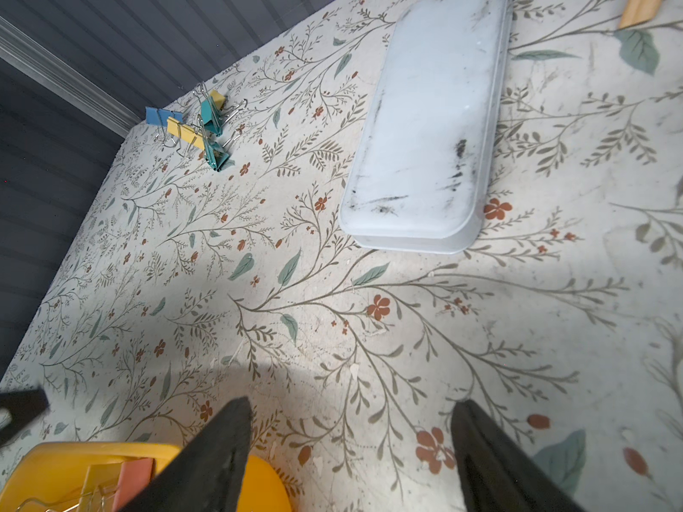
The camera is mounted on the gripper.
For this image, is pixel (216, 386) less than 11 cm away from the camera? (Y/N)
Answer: N
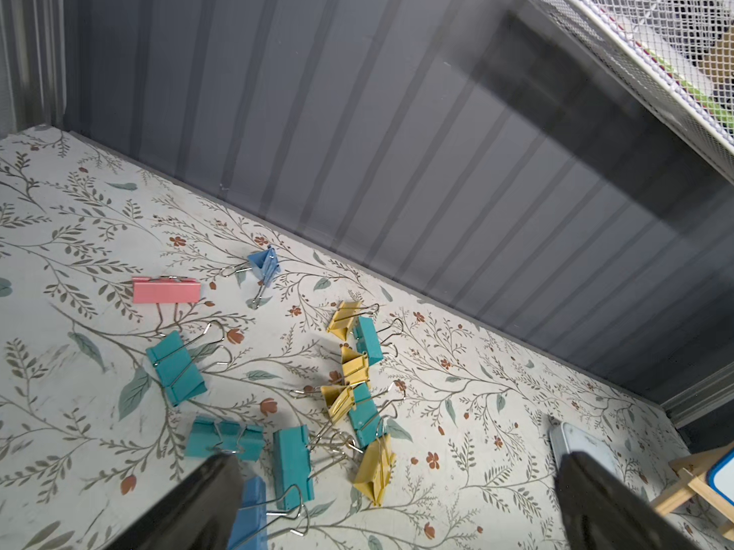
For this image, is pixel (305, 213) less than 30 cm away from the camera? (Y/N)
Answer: N
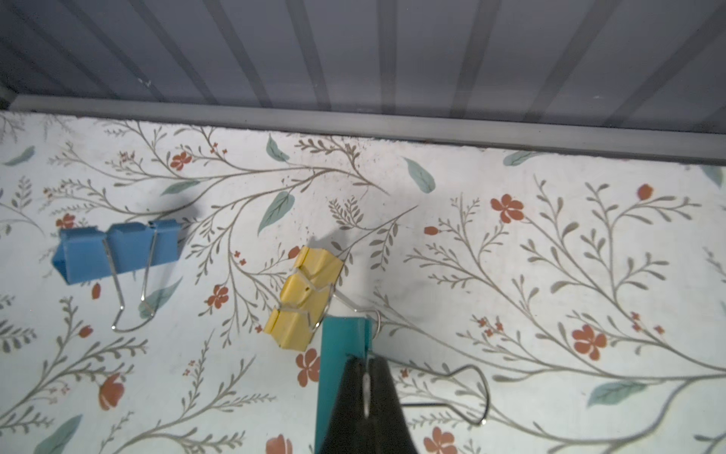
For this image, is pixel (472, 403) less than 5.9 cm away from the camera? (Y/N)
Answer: N
